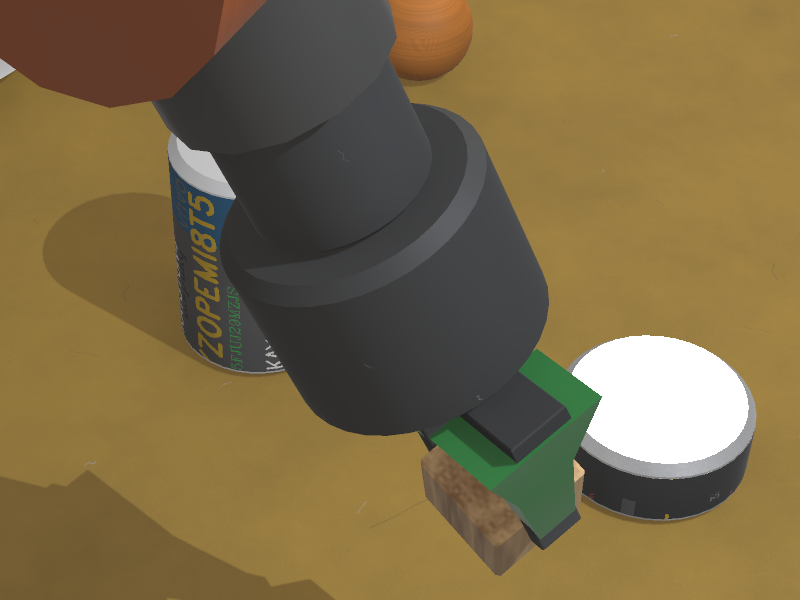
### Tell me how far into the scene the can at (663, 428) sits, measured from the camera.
I'd say 76.8 cm.

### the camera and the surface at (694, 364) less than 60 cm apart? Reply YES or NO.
NO

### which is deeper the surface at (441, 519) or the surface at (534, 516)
That's the surface at (441, 519).

